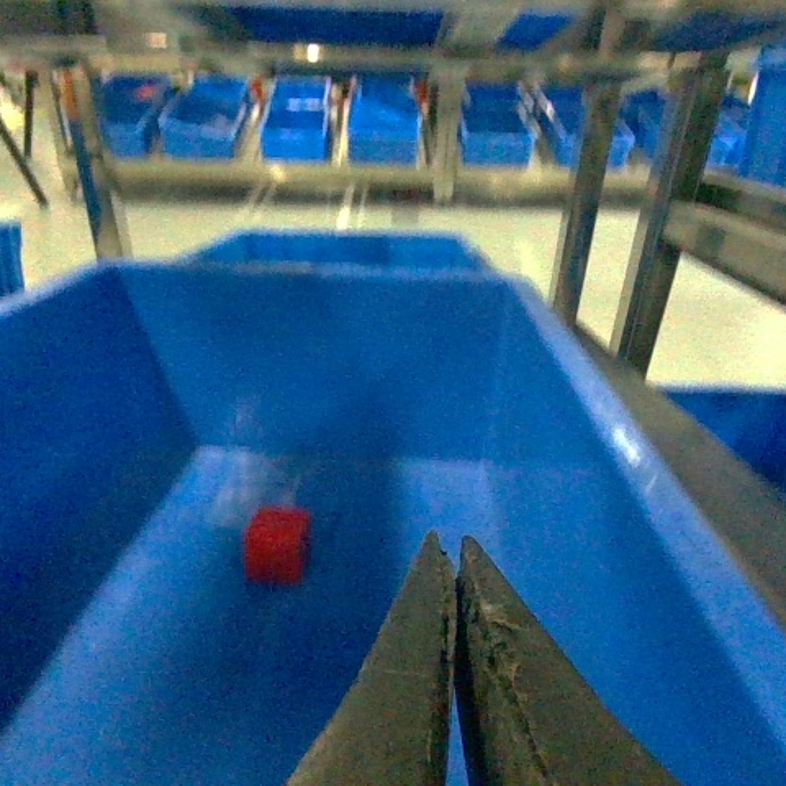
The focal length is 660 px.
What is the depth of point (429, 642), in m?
0.075
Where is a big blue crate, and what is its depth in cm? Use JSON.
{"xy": [66, 626], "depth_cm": 39.3}
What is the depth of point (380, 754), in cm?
6.2
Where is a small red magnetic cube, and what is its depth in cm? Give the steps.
Location: (280, 531)
Edges: (273, 584), (279, 507)
Size in pixels = sqrt((279 - 273)^2 + (584 - 507)^2) = 77 px
Physical size: about 5.1 cm
Depth = focal length * physical size / size in pixels = 660 * 5.1 / 77 = 43.7 cm
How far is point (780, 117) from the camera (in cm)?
84.3
